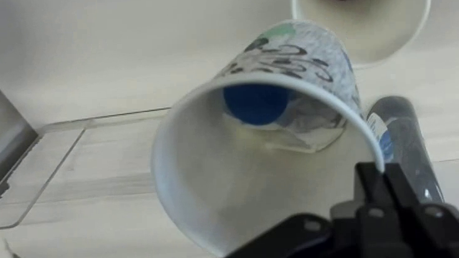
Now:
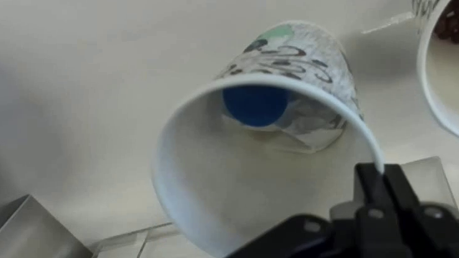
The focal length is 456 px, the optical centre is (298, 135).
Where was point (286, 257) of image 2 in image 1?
on the gripper
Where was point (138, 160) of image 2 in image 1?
[86, 58]
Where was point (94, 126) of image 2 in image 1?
[53, 24]
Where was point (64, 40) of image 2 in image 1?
out of view
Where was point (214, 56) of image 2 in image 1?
out of view
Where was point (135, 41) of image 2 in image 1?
out of view
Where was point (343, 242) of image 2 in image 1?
on the gripper
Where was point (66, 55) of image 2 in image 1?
out of view
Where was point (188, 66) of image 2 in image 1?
out of view
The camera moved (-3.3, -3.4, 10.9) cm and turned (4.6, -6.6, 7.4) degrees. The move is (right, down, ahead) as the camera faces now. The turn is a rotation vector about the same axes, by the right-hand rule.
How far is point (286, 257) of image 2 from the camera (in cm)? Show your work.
Same point in image 1: it moves with the camera, so can't triangulate
Depth ≈ 10.6 cm
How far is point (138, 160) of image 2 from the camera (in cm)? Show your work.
Same point in image 1: (86, 58)
Lens distortion: small
Without the rotation = (86, 58) rotated by (-4.6, 6.6, -7.4) degrees = (143, 121)
Shift in y = 121 - 160 = -39 px
Pixels from centre = 121 - 135 = -14 px
Depth = (focal length · move down - pixels from centre · move ahead) / shift = (456 · (-3.4) - (-14) · 10.9) / (-39) = (-1550.4 - (-152.6)) / (-39) = -1397.8 / (-39) = 35.8 cm
